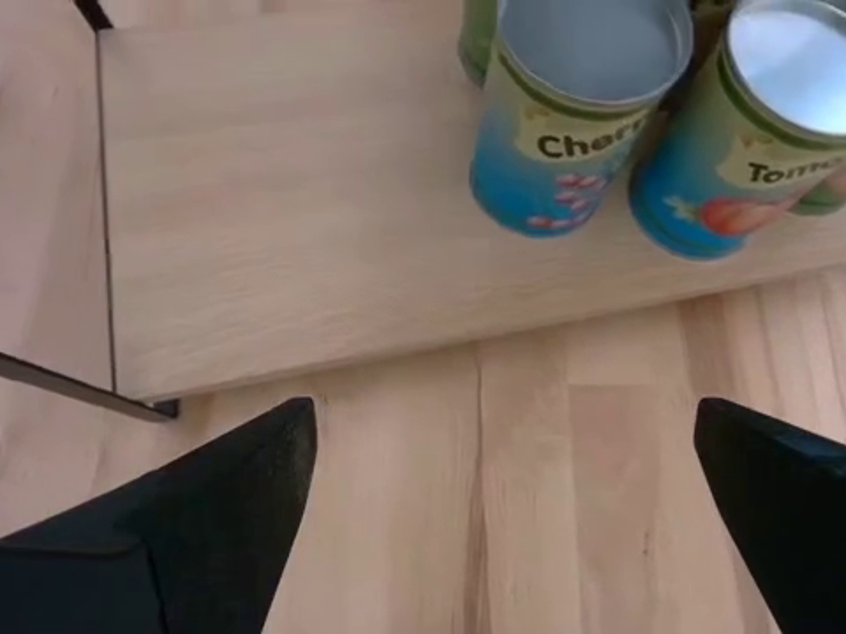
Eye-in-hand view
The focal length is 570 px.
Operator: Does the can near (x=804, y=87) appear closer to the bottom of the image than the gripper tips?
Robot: no
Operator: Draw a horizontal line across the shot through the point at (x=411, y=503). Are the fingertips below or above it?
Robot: above
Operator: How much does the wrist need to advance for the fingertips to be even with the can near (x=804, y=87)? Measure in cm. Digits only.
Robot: 12.0
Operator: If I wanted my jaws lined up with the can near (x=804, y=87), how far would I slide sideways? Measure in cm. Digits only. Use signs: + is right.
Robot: 11.0
